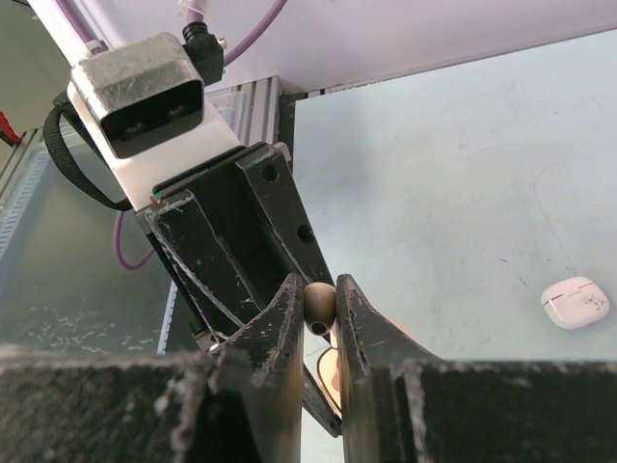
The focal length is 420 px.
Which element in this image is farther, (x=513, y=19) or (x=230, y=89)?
(x=230, y=89)

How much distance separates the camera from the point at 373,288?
0.470 meters

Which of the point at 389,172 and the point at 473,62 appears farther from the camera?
the point at 473,62

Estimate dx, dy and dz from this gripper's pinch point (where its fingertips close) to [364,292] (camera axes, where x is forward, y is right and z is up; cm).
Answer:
(32.2, 6.0, -5.2)

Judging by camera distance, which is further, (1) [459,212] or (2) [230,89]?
(2) [230,89]

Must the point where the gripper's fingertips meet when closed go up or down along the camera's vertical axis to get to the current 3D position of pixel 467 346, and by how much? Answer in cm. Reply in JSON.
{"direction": "down", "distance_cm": 9.6}

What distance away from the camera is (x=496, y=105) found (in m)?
0.569

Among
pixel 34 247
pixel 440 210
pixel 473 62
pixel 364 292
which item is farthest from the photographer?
pixel 34 247

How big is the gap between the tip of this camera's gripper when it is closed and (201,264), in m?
0.059

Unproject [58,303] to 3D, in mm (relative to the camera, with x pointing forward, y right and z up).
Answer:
(598, -355, -102)

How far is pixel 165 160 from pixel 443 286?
346mm

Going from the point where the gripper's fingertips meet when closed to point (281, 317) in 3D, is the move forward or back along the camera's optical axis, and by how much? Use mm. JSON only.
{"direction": "back", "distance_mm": 49}

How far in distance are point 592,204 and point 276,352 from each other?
492 mm

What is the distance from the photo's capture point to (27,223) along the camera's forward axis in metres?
0.727

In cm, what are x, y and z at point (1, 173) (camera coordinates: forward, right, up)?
(84.8, -61.7, 11.7)

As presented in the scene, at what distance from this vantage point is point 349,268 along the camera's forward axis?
1.624 ft

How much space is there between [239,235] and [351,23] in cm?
58.0

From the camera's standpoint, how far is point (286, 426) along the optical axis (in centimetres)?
6.6

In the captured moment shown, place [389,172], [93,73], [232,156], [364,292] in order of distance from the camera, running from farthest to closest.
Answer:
[389,172]
[364,292]
[232,156]
[93,73]

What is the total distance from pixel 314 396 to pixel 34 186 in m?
0.809

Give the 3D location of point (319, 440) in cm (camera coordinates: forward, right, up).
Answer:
(40.0, 1.1, -20.2)

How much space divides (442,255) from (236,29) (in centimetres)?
49.7

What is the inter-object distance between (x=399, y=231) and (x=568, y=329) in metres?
0.204

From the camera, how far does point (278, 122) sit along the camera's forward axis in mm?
695

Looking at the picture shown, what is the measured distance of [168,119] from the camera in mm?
173

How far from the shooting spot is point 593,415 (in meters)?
0.030

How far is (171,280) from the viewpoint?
56.0 cm
